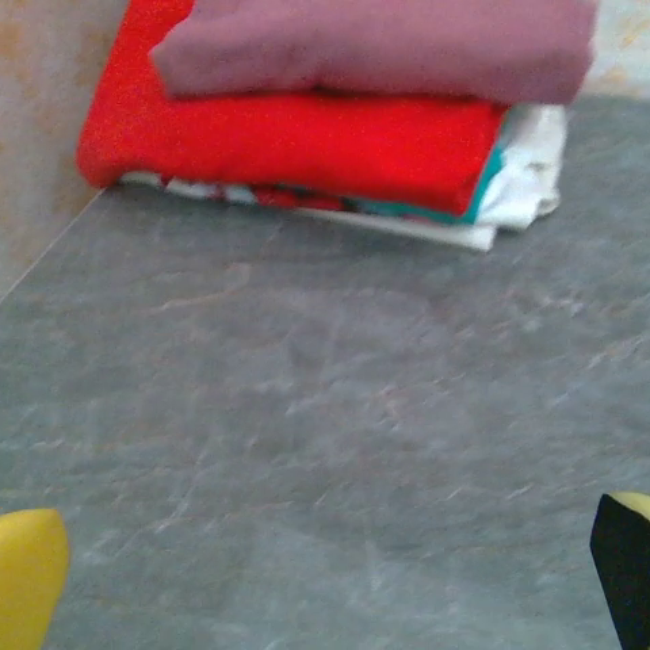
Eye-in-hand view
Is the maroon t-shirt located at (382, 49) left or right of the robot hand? Right!
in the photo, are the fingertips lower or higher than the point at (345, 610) Higher.
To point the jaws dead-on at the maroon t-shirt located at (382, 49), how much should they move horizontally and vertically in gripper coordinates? Right by 2.6 centimeters; up by 8.1 centimeters.
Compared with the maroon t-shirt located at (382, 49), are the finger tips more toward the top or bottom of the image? Bottom.
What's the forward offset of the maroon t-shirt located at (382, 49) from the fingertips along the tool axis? 23.2 centimeters.
